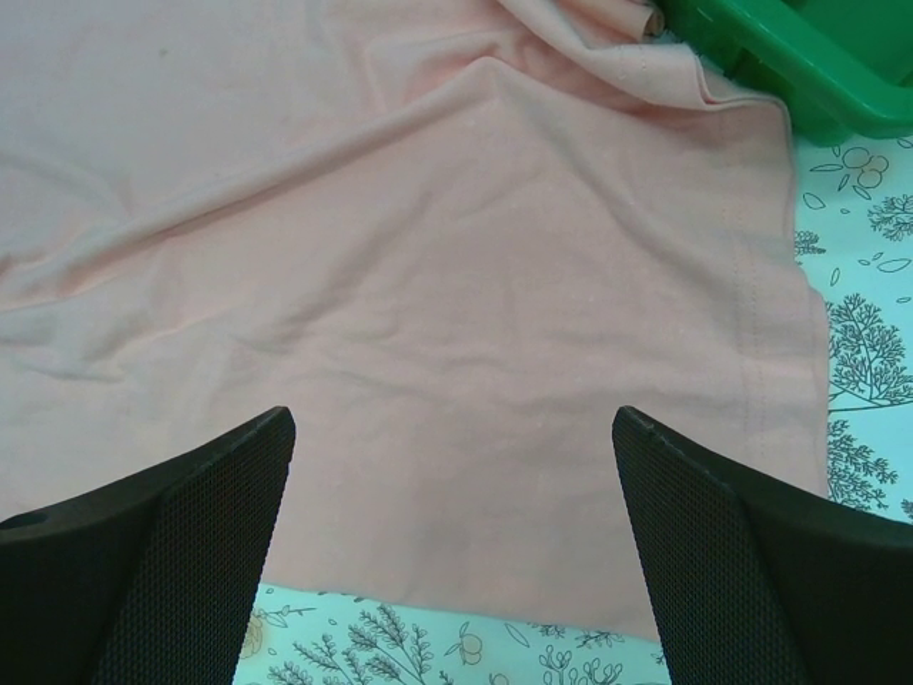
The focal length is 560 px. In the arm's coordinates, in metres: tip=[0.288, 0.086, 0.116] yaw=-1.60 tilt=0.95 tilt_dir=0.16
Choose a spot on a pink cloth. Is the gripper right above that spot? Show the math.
Pink cloth: pixel (448, 229)
Going straight down, the gripper lands at: (513, 404)
Gap right in the image ≈ -0.030 m
Gap up in the image ≈ 0.080 m
Image right, in the arm's axes = (cos(yaw), sin(yaw)) = (cos(-1.60), sin(-1.60)) = (-0.029, -1.000)
Image up, in the arm's axes = (-sin(yaw), cos(yaw)) = (1.000, -0.029)
Move = gap right · image right + gap up · image up = -0.030 · (-0.029, -1.000) + 0.080 · (1.000, -0.029) = (0.081, 0.028) m
New position = tip + move = (0.288, 0.086) + (0.081, 0.028) = (0.369, 0.114) m
Length of the move = √(0.081² + 0.028²) = 0.086 m
Lined up (within 0.02 m)? 0.086 ≥ 0.02, so no
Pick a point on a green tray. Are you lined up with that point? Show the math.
Green tray: pixel (835, 57)
Going straight down, the gripper lands at: (513, 404)
Gap right in the image ≈ 0.109 m
Gap up in the image ≈ 0.109 m
Image right, in the arm's axes = (cos(yaw), sin(yaw)) = (cos(-1.60), sin(-1.60)) = (-0.029, -1.000)
Image up, in the arm's axes = (-sin(yaw), cos(yaw)) = (1.000, -0.029)
Move = gap right · image right + gap up · image up = 0.109 · (-0.029, -1.000) + 0.109 · (1.000, -0.029) = (0.106, -0.112) m
New position = tip + move = (0.288, 0.086) + (0.106, -0.112) = (0.394, -0.026) m
Length of the move = √(0.106² + (-0.112)²) = 0.154 m
Lined up (within 0.02 m)? 0.154 ≥ 0.02, so no
